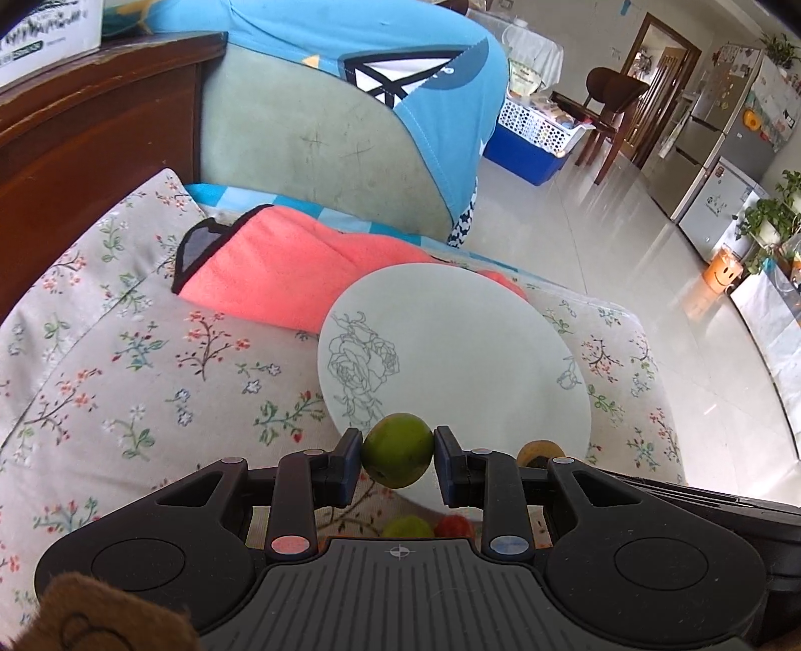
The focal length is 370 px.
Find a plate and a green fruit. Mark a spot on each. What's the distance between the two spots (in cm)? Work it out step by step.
Plate: at (440, 344), depth ~ 27.0 cm
Green fruit: at (399, 448), depth ~ 13.3 cm
Difference in the image plane ~ 4.8 cm
Depth difference = 27.0 - 13.3 = 13.7 cm
Straight-line distance = sqrt(difference in the image plane**2 + depth difference**2) = sqrt(4.8**2 + 13.7**2) = 14.5 cm
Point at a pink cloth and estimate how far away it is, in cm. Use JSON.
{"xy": [285, 267], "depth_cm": 25.8}
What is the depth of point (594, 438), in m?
0.264
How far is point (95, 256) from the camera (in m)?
0.212
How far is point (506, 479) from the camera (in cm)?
8.7
